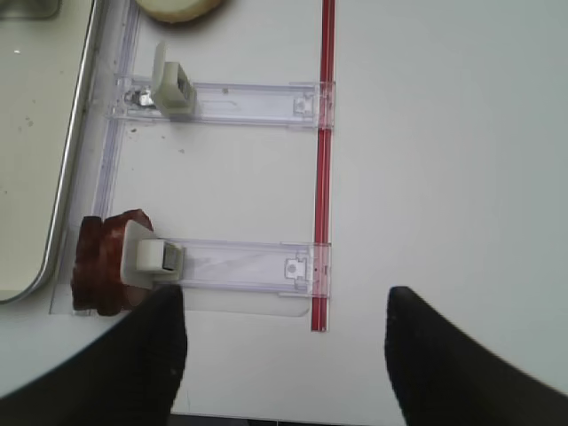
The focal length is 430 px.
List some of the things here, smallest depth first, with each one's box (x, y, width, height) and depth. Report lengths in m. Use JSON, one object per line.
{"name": "brown sausage piece", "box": [71, 209, 82, 107], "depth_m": 0.254}
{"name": "red strip", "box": [312, 0, 23, 332], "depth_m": 0.300}
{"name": "clear plastic slicer guide", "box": [51, 42, 284, 271], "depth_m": 0.307}
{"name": "metal tray", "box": [0, 0, 106, 304], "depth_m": 0.354}

